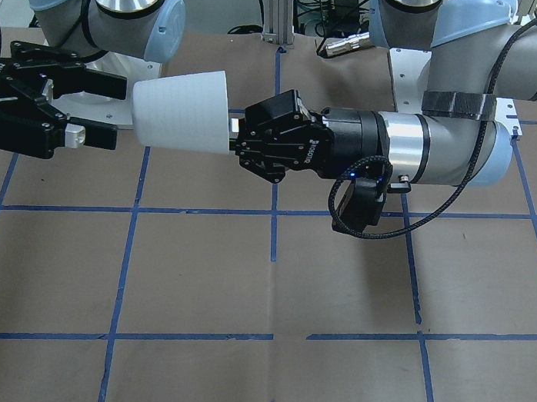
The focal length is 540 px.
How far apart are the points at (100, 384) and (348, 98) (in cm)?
71.8
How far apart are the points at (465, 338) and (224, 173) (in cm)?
52.3
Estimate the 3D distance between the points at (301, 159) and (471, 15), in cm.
22.2
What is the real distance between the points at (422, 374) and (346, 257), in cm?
23.6
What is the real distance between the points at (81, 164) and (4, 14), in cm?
170.6
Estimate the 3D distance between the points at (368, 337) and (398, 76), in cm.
59.7
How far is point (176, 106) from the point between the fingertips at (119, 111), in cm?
5.8
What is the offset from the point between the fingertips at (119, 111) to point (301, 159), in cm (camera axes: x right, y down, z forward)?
16.4, 3.0, 7.9
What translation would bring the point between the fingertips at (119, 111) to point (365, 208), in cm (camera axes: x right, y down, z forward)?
22.8, 8.6, 3.8
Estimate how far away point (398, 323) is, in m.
0.872
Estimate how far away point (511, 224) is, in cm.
98.3
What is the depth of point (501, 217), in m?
0.989
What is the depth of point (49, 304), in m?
0.863
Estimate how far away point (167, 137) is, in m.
0.490
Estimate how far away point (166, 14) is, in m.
0.884
